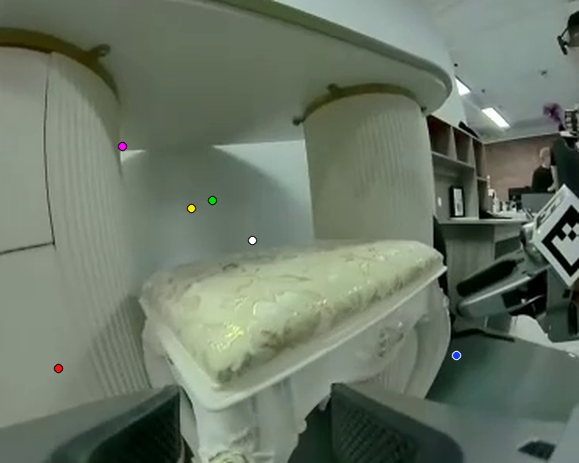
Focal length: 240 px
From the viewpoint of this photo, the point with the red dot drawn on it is 14.9 centimetres away.
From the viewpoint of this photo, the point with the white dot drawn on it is 78.2 centimetres away.
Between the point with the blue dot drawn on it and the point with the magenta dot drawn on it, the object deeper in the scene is the point with the blue dot drawn on it.
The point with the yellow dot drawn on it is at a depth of 68.4 centimetres.
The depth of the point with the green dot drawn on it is 71.4 centimetres.
